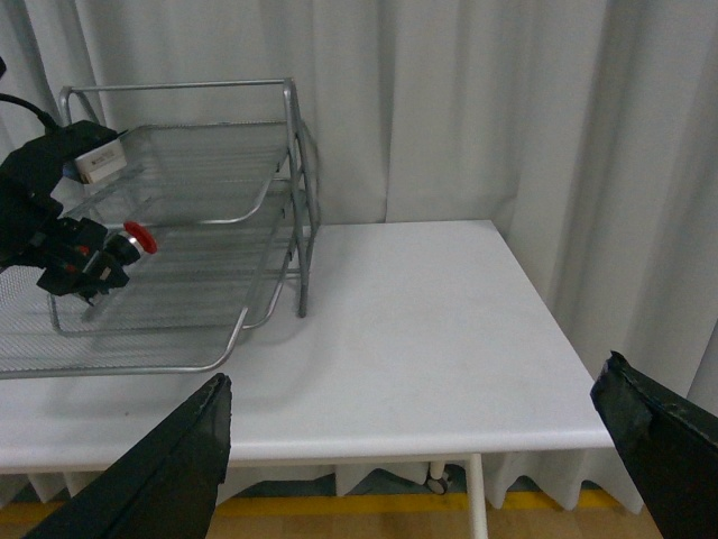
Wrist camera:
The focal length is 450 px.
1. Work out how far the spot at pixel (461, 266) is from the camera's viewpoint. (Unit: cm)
68.3 cm, roughly.
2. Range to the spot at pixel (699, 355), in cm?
The spot at pixel (699, 355) sits about 78.9 cm away.
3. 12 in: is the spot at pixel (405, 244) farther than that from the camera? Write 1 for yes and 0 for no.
1
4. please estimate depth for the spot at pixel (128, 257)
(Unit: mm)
Looks like 380 mm.
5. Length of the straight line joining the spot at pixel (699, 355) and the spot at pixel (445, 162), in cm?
Around 57.2 cm, point to point.
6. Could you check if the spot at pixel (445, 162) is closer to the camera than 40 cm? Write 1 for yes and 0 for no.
0
